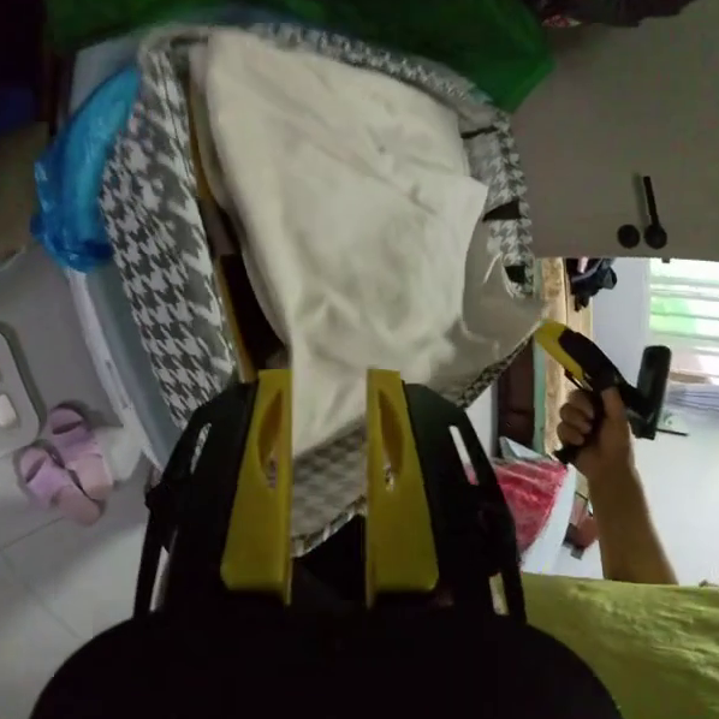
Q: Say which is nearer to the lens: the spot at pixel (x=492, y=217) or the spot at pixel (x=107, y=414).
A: spot at pixel (x=492, y=217)
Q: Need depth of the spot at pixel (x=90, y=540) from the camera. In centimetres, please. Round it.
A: 57
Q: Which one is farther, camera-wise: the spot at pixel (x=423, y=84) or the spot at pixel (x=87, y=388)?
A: spot at pixel (x=87, y=388)
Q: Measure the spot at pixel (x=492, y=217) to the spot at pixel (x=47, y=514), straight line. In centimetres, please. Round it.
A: 108
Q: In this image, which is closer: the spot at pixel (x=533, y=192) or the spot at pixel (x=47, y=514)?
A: spot at pixel (x=47, y=514)
